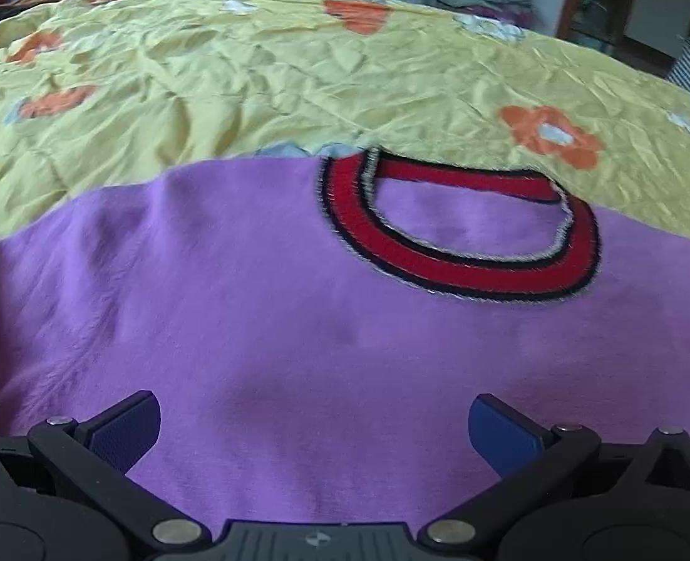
Between the surface at (134, 323) and the surface at (404, 146), what's closest to the camera? Answer: surface at (134, 323)
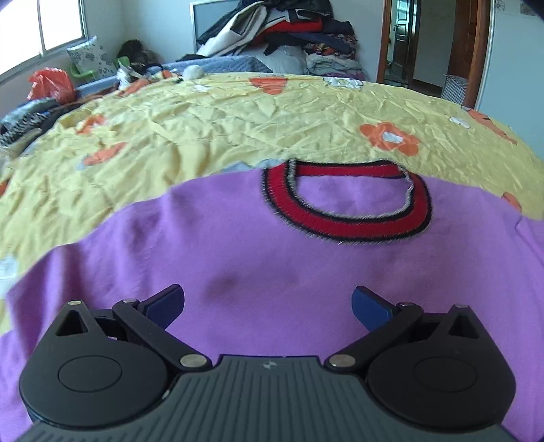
Between the surface at (101, 96) and the surface at (204, 98), what's closest to the camera? Answer: surface at (204, 98)
